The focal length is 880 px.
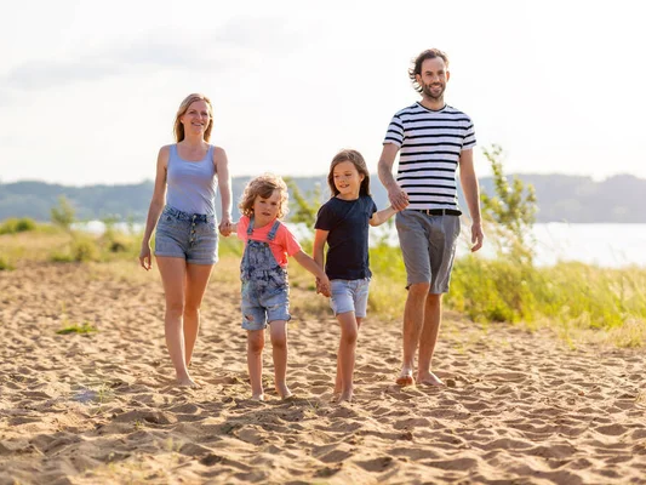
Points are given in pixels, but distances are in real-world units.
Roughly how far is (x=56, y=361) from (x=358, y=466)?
4406mm

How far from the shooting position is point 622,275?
438 inches

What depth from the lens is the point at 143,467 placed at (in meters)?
4.28

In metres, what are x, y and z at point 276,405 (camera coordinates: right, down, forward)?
(-0.30, 1.05, 5.70)

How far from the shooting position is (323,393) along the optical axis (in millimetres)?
6403

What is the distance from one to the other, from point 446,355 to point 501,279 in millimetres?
3386

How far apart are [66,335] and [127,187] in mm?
68488

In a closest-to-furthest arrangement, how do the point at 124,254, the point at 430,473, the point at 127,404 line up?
the point at 430,473, the point at 127,404, the point at 124,254

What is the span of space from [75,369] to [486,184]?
7.19 metres

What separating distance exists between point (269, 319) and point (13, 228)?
29.8 m

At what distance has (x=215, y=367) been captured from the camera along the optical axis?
761cm

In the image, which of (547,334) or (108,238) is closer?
(547,334)

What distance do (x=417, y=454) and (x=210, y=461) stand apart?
3.44 ft

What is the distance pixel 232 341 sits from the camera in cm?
937

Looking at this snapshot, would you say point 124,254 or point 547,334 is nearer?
point 547,334

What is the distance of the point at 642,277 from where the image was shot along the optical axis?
436 inches

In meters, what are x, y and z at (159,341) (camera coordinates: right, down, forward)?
(-1.74, 1.05, 9.39)

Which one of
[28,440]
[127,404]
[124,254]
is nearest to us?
[28,440]

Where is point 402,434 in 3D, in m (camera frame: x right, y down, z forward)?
(0.44, 1.06, 4.86)

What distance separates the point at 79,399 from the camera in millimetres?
6028

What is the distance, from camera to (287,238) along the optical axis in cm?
563

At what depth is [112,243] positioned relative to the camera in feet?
82.9

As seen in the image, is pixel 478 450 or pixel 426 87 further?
pixel 426 87
